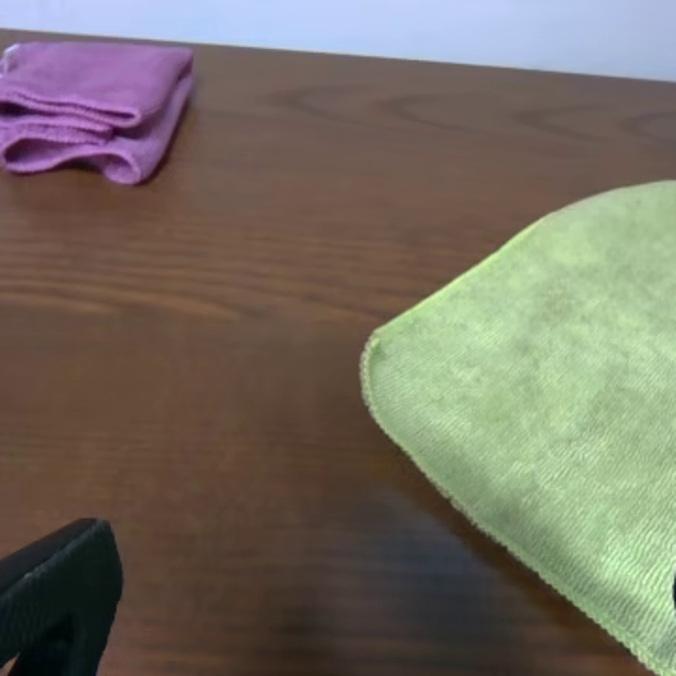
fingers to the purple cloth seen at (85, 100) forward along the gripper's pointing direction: 0.321 m
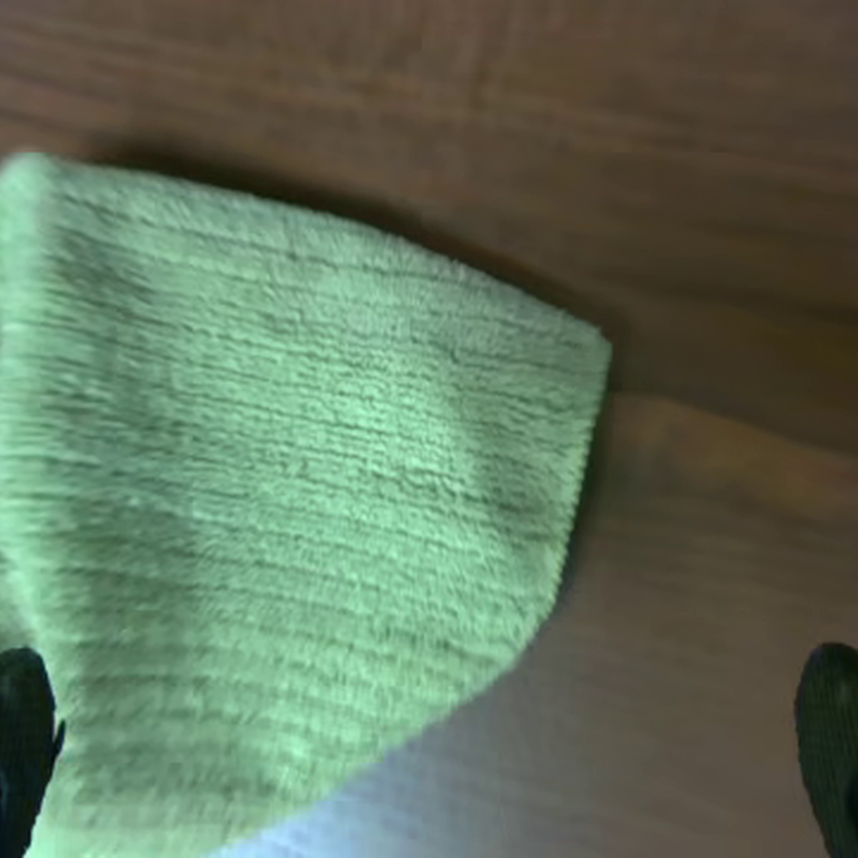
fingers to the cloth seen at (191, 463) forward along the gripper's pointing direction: 0.097 m
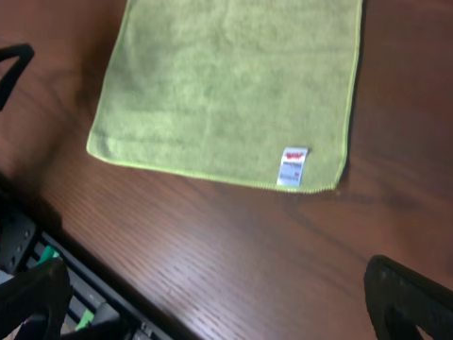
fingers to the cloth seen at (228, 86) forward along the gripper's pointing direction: 0.278 m
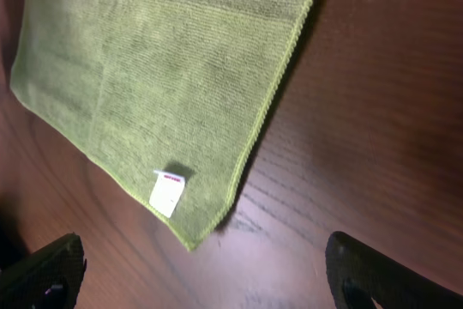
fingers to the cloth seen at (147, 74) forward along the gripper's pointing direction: 0.139 m
